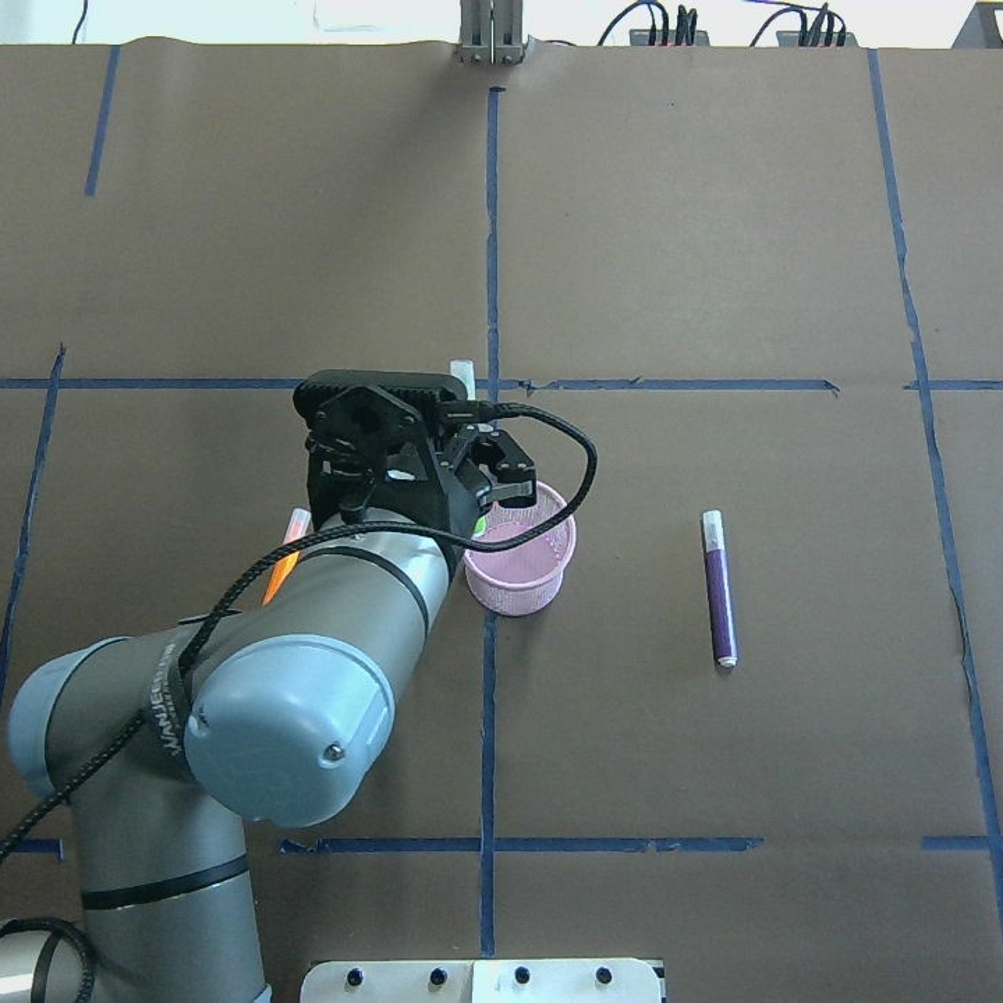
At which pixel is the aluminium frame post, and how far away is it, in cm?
(491, 32), 99.2 cm
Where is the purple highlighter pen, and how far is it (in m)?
(713, 523), 0.851 m
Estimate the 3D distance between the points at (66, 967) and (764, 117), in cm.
95.5
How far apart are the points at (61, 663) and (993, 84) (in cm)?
104.8
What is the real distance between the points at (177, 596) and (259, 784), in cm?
46.5
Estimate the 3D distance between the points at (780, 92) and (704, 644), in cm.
59.6
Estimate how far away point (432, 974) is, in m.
0.709
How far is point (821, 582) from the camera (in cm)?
83.0
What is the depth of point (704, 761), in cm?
78.5
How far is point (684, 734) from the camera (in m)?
0.786
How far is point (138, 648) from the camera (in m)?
0.452
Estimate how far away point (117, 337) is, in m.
0.904
